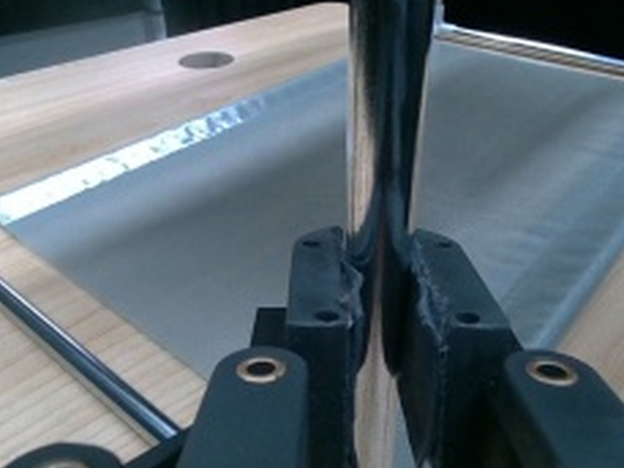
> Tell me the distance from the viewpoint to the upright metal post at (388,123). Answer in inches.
3.1 in.
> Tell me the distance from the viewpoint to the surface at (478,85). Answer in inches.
18.6 in.
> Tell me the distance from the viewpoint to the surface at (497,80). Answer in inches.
19.0 in.
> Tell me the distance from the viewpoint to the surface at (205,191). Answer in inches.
13.1 in.
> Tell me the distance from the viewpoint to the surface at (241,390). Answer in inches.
2.7 in.
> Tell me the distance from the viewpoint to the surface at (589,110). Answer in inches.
16.8 in.
